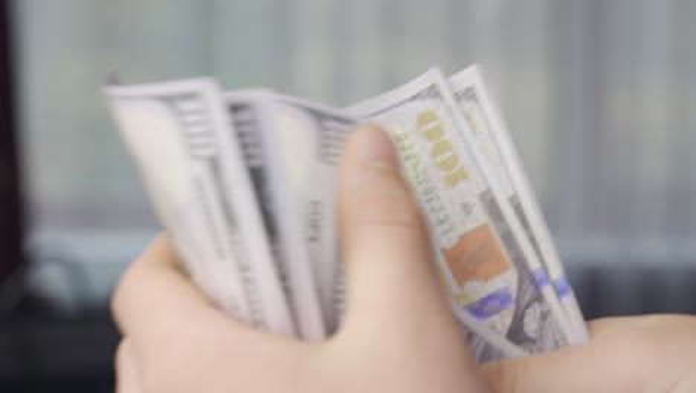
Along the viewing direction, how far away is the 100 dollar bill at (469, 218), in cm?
38.6 cm.
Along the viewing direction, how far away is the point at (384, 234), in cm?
30.0 cm.
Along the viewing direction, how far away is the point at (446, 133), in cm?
37.9 cm.
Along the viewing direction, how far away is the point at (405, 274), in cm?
29.6 cm.
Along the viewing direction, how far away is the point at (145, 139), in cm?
32.5 cm.
